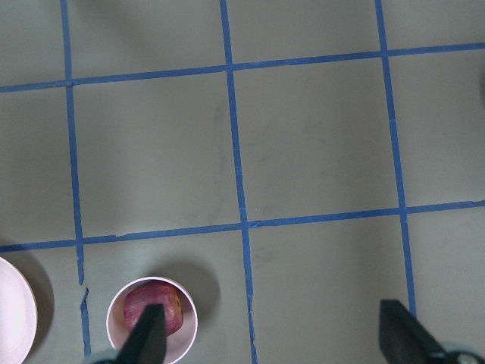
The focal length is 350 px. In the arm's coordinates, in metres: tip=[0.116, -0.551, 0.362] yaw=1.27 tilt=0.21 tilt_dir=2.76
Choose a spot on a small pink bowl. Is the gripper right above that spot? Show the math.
Small pink bowl: at (180, 340)
Where the gripper would land: (251, 246)
Offset right in the picture ~ -0.106 m
Offset up in the picture ~ -0.131 m
Picture right, in the arm's axes = (cos(yaw), sin(yaw)) = (cos(1.27), sin(1.27)) = (0.296, 0.955)
Picture up, in the arm's axes = (-sin(yaw), cos(yaw)) = (-0.955, 0.296)
Move = offset right * picture right + offset up * picture up = -0.106 * (0.296, 0.955) + (-0.131) * (-0.955, 0.296) = (0.094, -0.140) m
Goal = tip + move = (0.116, -0.551) + (0.094, -0.140) = (0.210, -0.691) m
Length of the move = sqrt(0.094**2 + (-0.140)**2) = 0.169 m
Lined up (within 0.02 m)? 0.169 >= 0.02, so no
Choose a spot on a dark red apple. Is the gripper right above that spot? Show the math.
Dark red apple: at (154, 292)
Where the gripper would land: (251, 246)
Offset right in the picture ~ -0.135 m
Offset up in the picture ~ -0.055 m
Picture right, in the arm's axes = (cos(yaw), sin(yaw)) = (cos(1.27), sin(1.27)) = (0.296, 0.955)
Picture up, in the arm's axes = (-sin(yaw), cos(yaw)) = (-0.955, 0.296)
Move = offset right * picture right + offset up * picture up = -0.135 * (0.296, 0.955) + (-0.055) * (-0.955, 0.296) = (0.013, -0.145) m
Goal = tip + move = (0.116, -0.551) + (0.013, -0.145) = (0.129, -0.696) m
Length of the move = sqrt(0.013**2 + (-0.145)**2) = 0.146 m
Lined up (within 0.02 m)? 0.146 >= 0.02, so no
